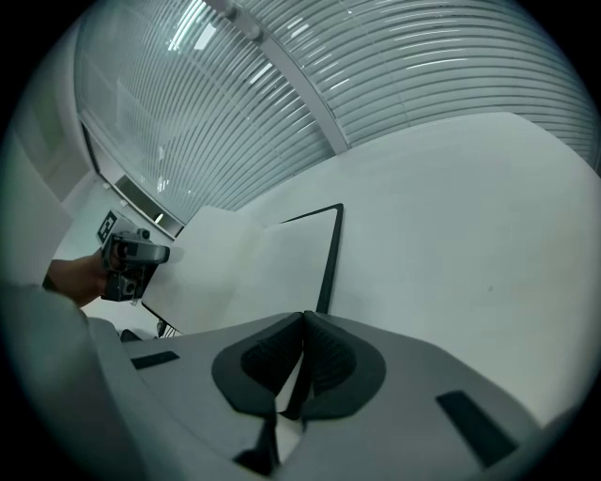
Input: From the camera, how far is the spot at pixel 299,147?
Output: That's 35.1 centimeters.
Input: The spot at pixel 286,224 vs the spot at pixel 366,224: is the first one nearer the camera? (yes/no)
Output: No.
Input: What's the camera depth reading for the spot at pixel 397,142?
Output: The spot at pixel 397,142 sits about 19.8 centimeters away.
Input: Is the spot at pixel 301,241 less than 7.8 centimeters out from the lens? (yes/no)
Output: No.
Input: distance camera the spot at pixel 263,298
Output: About 16.3 centimeters from the camera.
